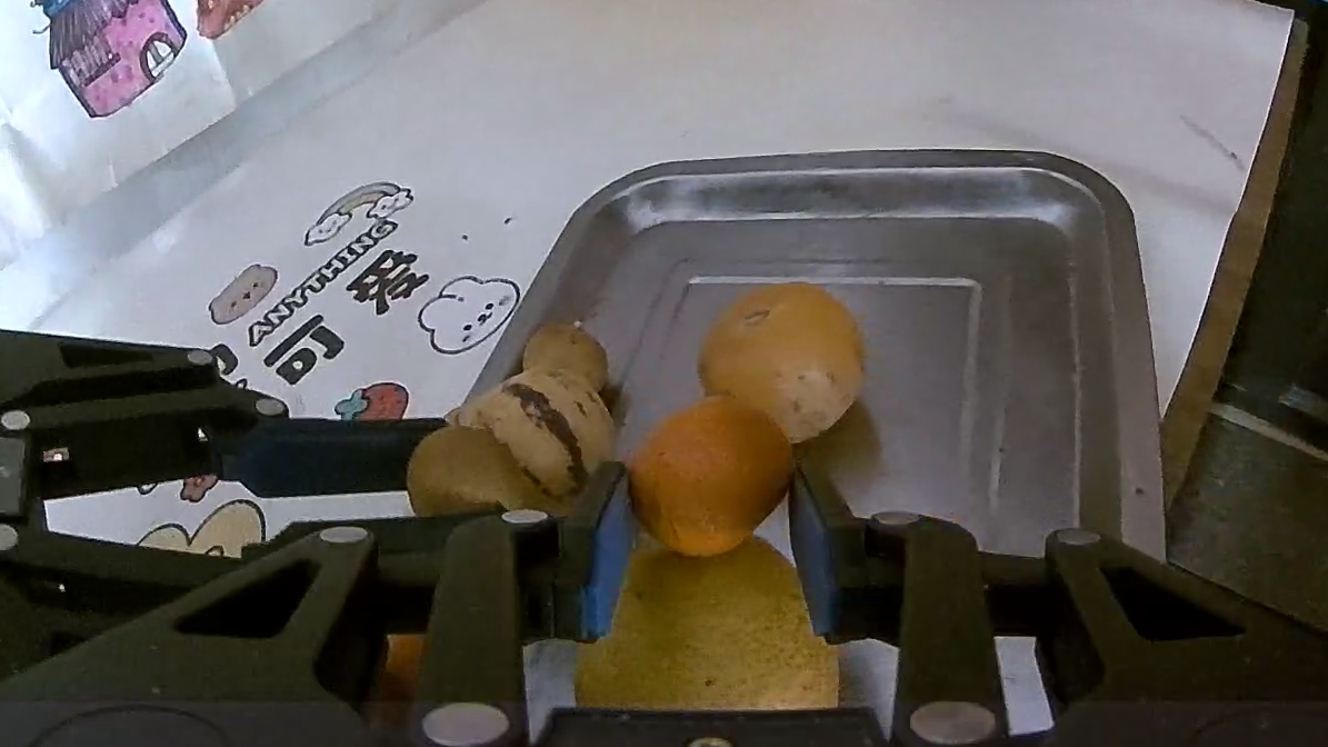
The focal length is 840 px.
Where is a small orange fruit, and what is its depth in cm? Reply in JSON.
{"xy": [716, 464], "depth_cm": 14.0}
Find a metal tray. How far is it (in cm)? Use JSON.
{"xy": [988, 274], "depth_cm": 26.9}
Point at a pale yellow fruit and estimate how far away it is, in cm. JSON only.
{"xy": [704, 629], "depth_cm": 15.0}
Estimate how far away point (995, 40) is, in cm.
38.8
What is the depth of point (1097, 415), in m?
0.212
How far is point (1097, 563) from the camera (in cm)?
8.0
